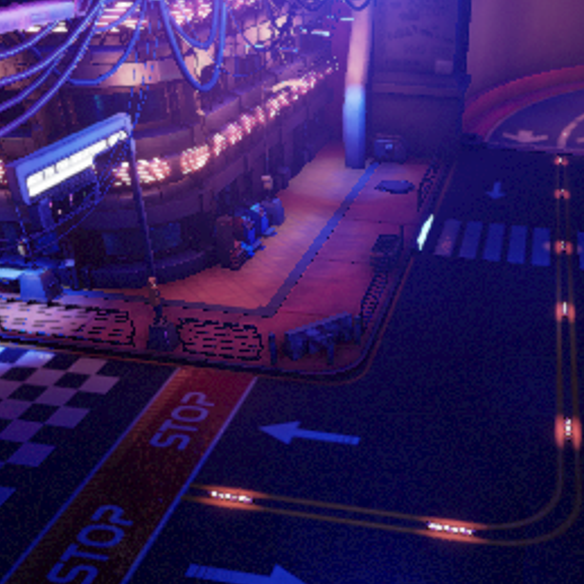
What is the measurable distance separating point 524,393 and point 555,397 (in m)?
0.99

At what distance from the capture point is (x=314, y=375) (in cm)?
2299

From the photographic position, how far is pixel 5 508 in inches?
720

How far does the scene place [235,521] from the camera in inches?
680

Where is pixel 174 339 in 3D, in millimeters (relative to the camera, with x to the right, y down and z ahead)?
(-3763, 1756, 24918)

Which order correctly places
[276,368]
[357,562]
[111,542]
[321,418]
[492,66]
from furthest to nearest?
[492,66]
[276,368]
[321,418]
[111,542]
[357,562]

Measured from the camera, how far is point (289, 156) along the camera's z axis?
140ft

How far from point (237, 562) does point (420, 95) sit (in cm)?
3365

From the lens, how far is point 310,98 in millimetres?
44553

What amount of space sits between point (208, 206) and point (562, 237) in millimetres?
16125

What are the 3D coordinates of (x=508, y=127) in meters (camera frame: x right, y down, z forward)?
(15.48, -11.26, 52.28)

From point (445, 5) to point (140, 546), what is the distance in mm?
34911

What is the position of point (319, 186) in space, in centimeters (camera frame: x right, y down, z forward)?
(168, -528, 4022)

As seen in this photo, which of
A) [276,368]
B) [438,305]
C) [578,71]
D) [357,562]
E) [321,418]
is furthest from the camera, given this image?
[578,71]

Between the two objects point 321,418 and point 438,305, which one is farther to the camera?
point 438,305

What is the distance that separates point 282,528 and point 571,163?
1379 inches

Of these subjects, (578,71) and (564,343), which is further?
(578,71)

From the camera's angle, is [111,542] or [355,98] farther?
[355,98]

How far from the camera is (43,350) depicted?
2550 centimetres

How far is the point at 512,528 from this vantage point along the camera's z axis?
1634 cm

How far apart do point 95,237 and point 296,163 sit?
17101 millimetres

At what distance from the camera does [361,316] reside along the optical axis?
24692mm

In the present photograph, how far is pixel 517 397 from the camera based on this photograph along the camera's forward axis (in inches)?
847
